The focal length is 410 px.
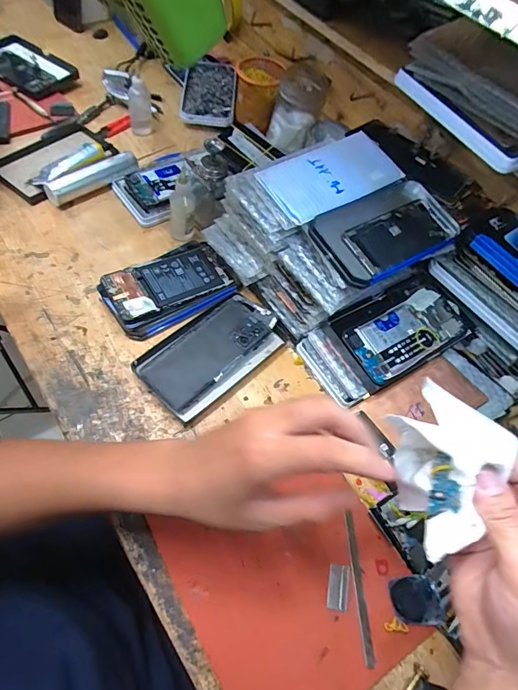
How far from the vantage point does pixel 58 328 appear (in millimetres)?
467

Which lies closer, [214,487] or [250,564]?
[214,487]

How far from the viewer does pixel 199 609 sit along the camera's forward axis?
1.161 feet

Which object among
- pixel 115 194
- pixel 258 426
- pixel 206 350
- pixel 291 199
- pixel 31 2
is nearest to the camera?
pixel 258 426

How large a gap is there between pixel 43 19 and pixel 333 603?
41.91 inches

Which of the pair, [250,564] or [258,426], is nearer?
[258,426]

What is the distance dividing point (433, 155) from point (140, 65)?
1.911 ft

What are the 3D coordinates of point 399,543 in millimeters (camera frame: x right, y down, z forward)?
(139, 200, 413)

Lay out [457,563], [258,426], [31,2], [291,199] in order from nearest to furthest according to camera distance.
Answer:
[258,426] → [457,563] → [291,199] → [31,2]

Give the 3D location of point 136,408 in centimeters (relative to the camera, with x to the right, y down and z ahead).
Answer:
(-13.9, 7.2, 44.2)

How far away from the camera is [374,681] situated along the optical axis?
354 mm

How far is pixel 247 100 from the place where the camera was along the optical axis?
67.5 cm

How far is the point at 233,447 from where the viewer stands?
25.2cm

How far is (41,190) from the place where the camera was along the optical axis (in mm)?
557

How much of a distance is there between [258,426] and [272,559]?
202 mm

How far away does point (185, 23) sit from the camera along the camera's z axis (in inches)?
12.81

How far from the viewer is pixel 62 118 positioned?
0.651m

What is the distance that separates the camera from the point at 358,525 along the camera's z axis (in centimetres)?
41.5

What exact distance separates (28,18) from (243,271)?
0.710 metres

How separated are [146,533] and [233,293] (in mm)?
304

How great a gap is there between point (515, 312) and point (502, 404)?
106 millimetres

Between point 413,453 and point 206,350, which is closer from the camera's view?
point 413,453

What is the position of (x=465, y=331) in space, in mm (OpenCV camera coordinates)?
(253, -16, 525)
